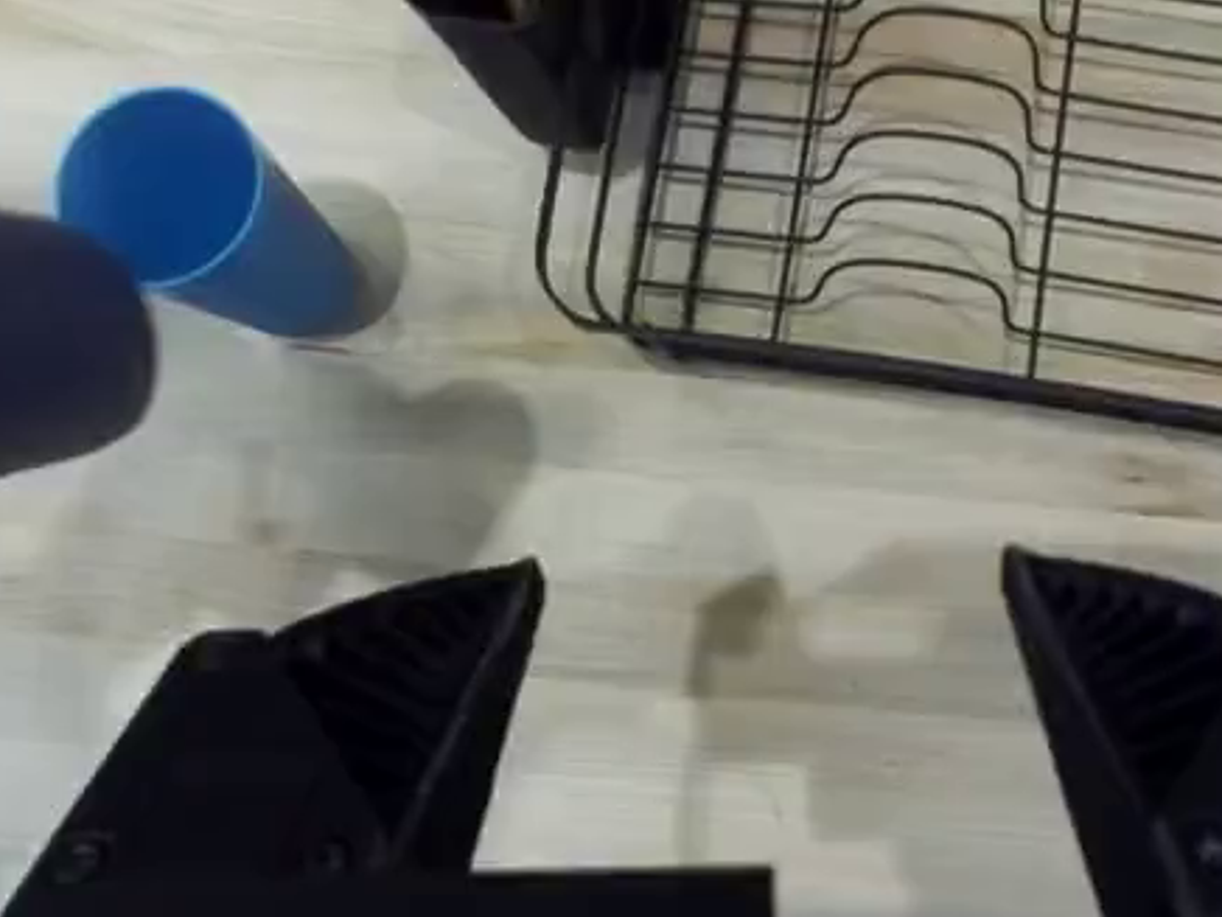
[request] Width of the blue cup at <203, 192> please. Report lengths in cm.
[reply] 6.1 cm
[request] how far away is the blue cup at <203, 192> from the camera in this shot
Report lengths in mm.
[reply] 427 mm
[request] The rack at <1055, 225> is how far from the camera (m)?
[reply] 0.455 m
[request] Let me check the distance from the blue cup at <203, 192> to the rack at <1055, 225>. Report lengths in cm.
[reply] 36.4 cm
